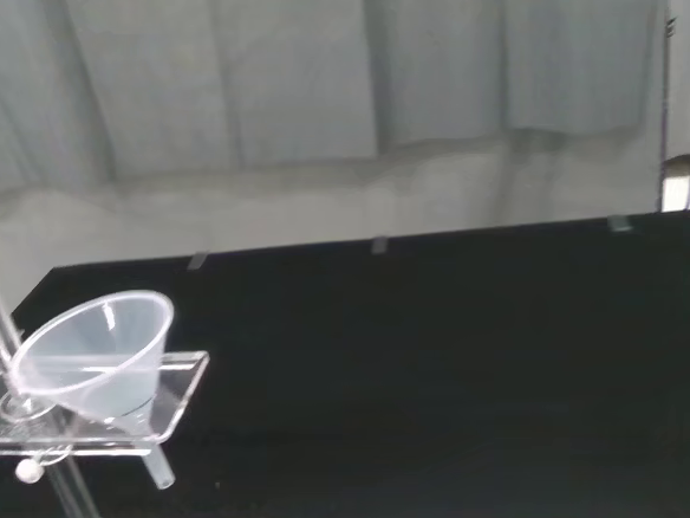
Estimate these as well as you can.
Range to the surface at (587, 181) in metres? Digits only.
1.356
Range to the surface at (429, 390) in metres? Digits only.
0.666
Range to the surface at (261, 349) in metres? Digits only.
0.763
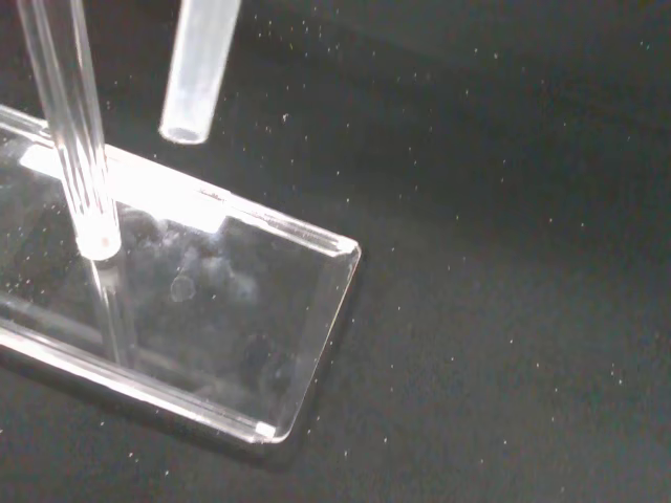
Range to the surface at (285, 25) in metres? Digits only.
0.373
Range to the surface at (536, 217) in metres? Digits only.
0.323
Range to the surface at (519, 329) in metres? Digits only.
0.282
